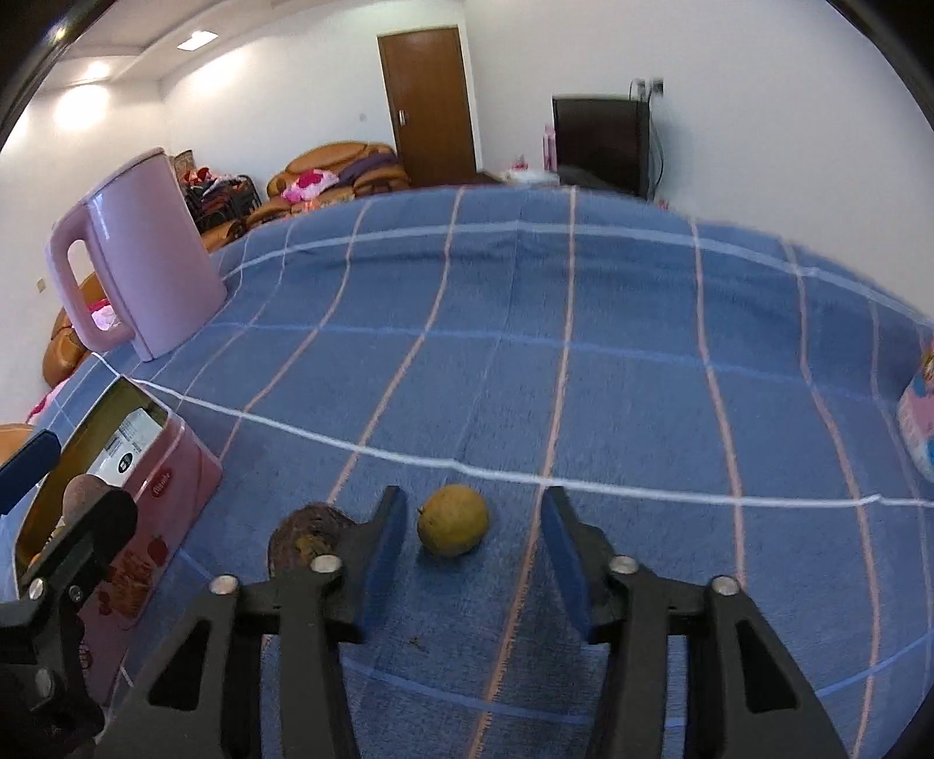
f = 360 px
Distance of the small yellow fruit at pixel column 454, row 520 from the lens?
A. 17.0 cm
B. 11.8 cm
B

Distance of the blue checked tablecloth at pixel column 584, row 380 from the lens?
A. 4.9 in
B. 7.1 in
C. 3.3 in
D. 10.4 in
B

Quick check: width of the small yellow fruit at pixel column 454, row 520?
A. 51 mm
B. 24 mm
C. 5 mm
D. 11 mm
B

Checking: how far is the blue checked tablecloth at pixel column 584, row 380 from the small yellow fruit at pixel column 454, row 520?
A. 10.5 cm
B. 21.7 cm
A

